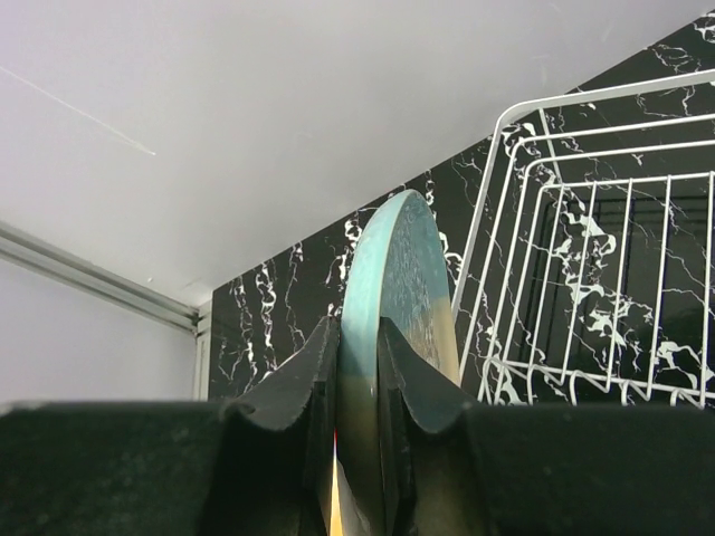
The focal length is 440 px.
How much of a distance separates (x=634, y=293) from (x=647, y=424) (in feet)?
1.332

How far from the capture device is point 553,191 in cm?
46.2

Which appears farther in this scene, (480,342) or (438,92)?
(438,92)

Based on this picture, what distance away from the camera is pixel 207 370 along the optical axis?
651mm

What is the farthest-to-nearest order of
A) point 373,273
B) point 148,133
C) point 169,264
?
point 169,264
point 148,133
point 373,273

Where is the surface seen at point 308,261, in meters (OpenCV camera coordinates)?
(-0.075, -0.016, 0.621)

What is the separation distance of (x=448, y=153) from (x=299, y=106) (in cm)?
20.0

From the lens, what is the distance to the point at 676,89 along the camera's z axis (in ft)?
1.438

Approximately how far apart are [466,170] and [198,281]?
0.439m

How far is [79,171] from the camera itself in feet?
1.599

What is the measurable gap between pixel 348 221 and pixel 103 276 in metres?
0.360

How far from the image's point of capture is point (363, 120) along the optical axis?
19.63 inches

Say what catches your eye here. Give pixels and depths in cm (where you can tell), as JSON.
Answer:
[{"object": "teal plate", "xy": [393, 274]}, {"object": "rack", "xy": [603, 279], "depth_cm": 39.6}]

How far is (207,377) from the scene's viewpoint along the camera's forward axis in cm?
64.1

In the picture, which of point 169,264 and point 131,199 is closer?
point 131,199

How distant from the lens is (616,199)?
16.60 inches

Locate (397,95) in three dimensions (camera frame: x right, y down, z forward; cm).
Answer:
(3.9, -19.5, 48.0)

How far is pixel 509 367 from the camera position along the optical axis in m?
0.398
